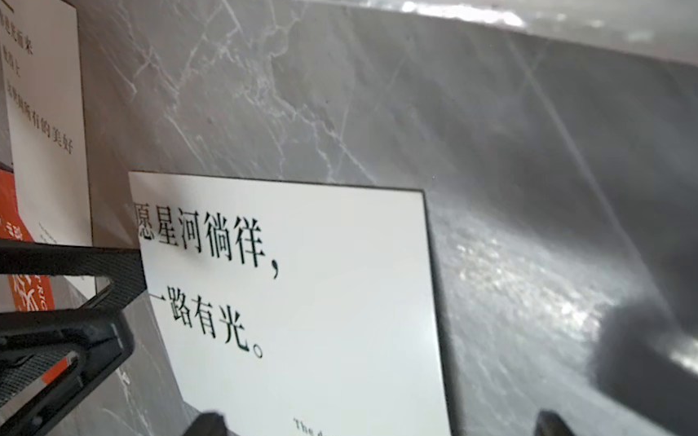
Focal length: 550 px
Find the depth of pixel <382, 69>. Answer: 117 millimeters
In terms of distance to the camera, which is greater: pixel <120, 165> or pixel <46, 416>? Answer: pixel <120, 165>
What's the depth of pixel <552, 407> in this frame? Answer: 115 millimeters
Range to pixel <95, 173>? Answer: 245 millimeters
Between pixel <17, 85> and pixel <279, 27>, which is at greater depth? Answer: pixel <17, 85>
